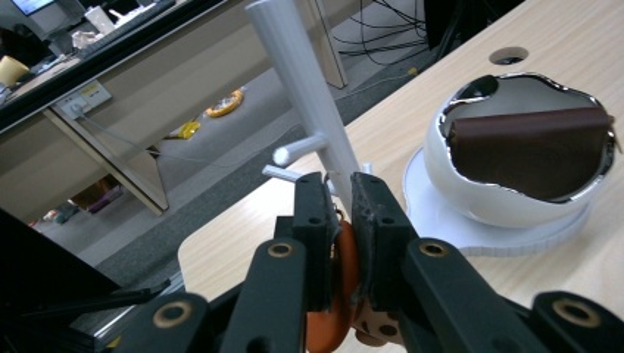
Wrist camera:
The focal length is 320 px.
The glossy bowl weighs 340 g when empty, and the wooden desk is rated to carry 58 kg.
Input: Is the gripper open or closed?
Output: The gripper looks nearly closed, with its two fingers close together.
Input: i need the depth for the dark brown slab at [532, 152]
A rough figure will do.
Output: The dark brown slab at [532, 152] sits about 24 centimeters away.
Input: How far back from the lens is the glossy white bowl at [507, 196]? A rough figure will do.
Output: Somewhere near 23 centimeters.
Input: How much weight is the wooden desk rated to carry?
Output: The wooden desk is rated to carry 58 kg.
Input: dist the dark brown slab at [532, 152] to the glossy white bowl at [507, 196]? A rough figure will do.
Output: Approximately 4 centimeters.
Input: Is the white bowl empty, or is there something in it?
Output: There is a dark brown item in the bowl.
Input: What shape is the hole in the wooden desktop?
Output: The hole in the desktop is round.
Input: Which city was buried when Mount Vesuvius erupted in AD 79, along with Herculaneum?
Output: Pompeii was buried in that eruption.
